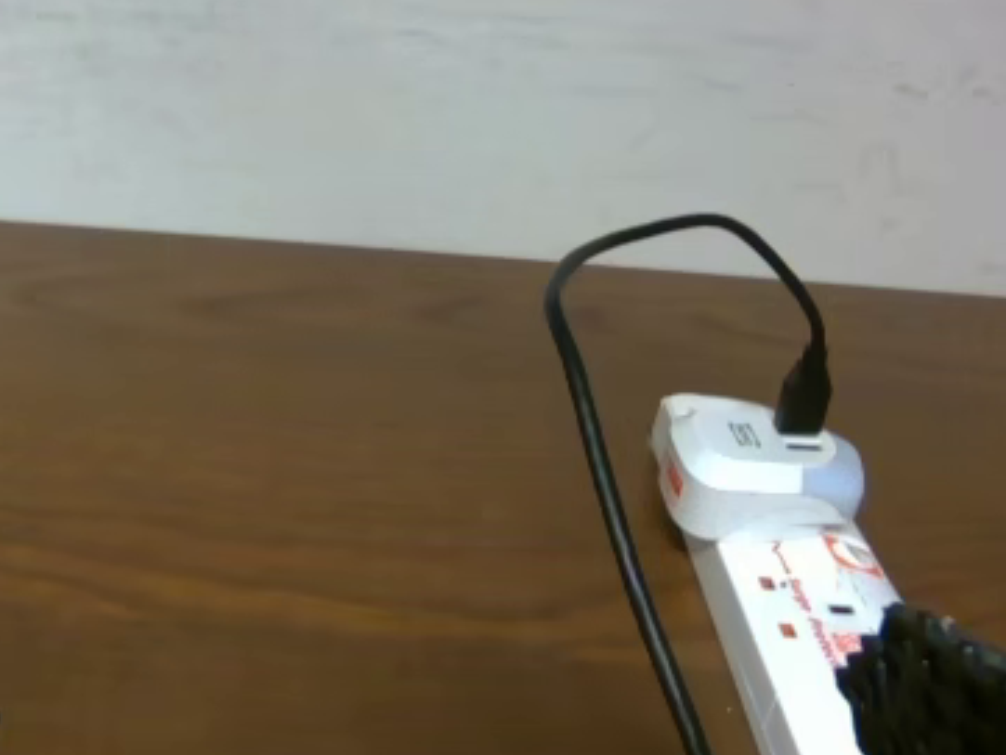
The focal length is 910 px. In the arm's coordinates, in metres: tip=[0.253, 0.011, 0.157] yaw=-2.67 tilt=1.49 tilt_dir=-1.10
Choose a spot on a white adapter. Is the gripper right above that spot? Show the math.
White adapter: pixel (762, 491)
Going straight down, the gripper lands: below the picture
Gap right in the picture ≈ 0.142 m
Gap up in the picture ≈ 0.204 m
Picture right, in the arm's axes = (cos(yaw), sin(yaw)) = (cos(-2.67), sin(-2.67)) = (-0.891, -0.454)
Picture up, in the arm's axes = (-sin(yaw), cos(yaw)) = (0.454, -0.891)
Move = gap right × picture right + gap up × picture up = 0.142 × (-0.891, -0.454) + 0.204 × (0.454, -0.891) = (-0.034, -0.246) m
Goal = tip + move = (0.253, 0.011) + (-0.034, -0.246) = (0.219, -0.235) m
Distance to move = √((-0.034)² + (-0.246)²) = 0.248 m
Lined up (within 0.02 m)? 0.248 ≥ 0.02, so no
